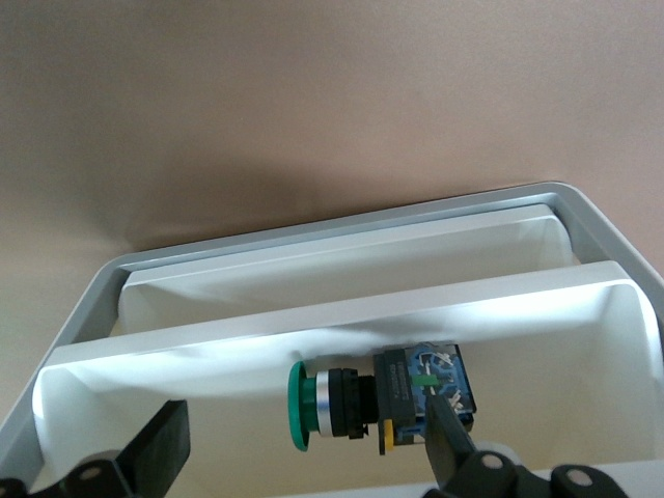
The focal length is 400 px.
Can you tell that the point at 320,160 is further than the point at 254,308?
No

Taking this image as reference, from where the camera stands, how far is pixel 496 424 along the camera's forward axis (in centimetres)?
21.2

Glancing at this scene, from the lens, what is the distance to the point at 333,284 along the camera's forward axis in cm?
23.5

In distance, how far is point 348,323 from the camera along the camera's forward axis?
16.6cm

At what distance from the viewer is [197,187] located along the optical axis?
0.743ft

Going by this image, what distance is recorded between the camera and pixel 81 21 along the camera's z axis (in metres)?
0.170

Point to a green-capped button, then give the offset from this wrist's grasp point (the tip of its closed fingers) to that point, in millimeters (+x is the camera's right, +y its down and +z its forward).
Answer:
[342,402], offset (13, -1, 1)

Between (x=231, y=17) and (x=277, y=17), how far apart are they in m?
0.019

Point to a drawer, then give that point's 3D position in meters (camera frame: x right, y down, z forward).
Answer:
(519, 311), at (0.075, 0.024, 0.162)

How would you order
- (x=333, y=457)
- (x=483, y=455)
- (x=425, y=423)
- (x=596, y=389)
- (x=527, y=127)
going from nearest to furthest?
1. (x=483, y=455)
2. (x=425, y=423)
3. (x=596, y=389)
4. (x=527, y=127)
5. (x=333, y=457)

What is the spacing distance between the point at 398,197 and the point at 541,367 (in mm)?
114

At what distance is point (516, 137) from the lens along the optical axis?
0.681 ft

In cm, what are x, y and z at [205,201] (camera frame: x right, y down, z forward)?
(-7.5, -3.0, 23.4)

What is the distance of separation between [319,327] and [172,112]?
0.128 metres

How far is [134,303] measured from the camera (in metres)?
0.237

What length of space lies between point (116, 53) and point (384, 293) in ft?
0.587

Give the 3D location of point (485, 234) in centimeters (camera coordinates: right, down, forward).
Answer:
(8.0, -1.0, 21.5)

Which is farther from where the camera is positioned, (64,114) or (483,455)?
(64,114)

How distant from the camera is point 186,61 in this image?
182mm
